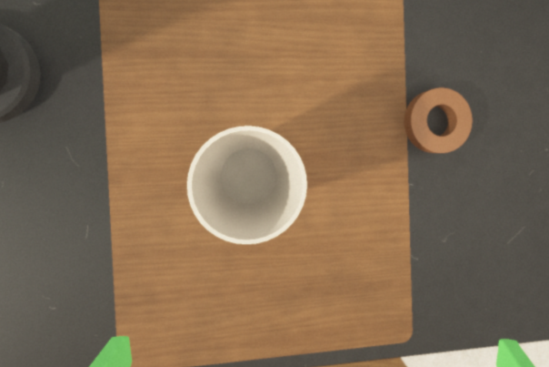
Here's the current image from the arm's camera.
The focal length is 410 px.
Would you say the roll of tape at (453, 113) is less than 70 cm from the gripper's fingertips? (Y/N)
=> Y
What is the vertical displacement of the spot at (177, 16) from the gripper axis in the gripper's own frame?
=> up: 10 cm
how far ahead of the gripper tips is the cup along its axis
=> about 30 cm
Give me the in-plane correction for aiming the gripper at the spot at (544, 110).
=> right: 25 cm, up: 0 cm
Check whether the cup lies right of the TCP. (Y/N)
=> N
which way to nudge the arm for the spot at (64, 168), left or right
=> left
